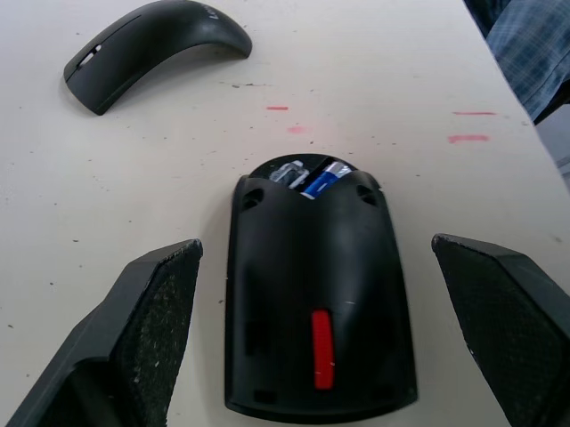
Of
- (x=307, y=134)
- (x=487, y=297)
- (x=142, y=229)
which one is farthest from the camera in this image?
(x=307, y=134)

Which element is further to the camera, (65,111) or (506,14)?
(506,14)

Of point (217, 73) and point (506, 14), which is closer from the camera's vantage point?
point (217, 73)

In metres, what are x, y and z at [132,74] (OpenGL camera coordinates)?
(-0.084, 0.076, -0.188)

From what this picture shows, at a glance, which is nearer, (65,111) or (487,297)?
(487,297)

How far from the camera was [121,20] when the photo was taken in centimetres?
19.6

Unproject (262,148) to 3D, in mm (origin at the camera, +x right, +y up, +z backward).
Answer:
(-12, 32, -174)

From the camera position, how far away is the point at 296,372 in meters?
0.101

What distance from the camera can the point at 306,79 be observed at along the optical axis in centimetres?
20.6

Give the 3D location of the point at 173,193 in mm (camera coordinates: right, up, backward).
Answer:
(-51, 9, -157)

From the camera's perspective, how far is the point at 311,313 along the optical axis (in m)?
0.105

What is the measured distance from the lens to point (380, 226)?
12.7 cm

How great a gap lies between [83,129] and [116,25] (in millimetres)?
65

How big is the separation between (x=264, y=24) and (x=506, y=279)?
23.2 centimetres

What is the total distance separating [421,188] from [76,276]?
15.1 centimetres

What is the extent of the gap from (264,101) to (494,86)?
139mm

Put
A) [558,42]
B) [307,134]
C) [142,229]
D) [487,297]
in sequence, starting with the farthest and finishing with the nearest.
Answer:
[558,42] > [307,134] > [142,229] > [487,297]

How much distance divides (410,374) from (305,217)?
5.9 cm

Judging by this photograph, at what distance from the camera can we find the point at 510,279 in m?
0.069

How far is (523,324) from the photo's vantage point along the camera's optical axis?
0.065 metres

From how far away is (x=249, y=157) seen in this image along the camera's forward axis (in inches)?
6.69

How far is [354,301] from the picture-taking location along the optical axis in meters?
0.108

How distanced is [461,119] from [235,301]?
0.157m
